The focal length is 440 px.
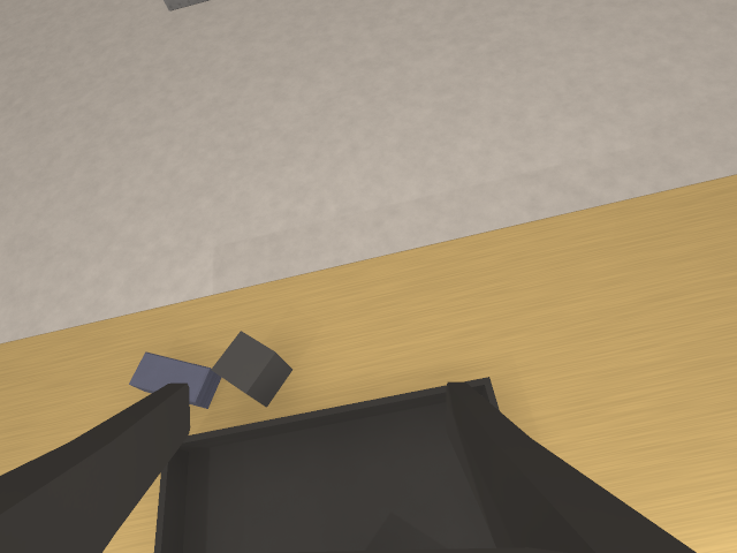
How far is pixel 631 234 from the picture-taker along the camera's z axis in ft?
1.208

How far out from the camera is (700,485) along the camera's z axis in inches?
10.86

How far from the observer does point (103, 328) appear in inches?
16.04

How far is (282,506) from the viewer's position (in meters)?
0.306

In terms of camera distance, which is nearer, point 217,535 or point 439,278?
point 217,535

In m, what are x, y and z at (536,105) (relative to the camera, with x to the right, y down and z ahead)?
(0.634, -0.647, 1.679)

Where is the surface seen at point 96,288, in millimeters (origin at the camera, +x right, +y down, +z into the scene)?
(-973, 43, 1586)

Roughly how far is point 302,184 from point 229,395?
1395 mm

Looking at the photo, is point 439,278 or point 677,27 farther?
point 677,27

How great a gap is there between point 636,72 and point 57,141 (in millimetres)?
2491

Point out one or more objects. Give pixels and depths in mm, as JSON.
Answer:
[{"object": "block", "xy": [252, 369], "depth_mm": 319}]

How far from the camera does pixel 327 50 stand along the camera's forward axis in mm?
2068

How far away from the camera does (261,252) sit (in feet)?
5.066

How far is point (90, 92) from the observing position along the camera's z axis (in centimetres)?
221.3

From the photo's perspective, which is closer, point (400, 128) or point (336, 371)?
point (336, 371)

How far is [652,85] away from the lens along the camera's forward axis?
1.633 m

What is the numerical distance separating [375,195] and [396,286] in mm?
1246

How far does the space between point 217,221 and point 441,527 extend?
153.9cm
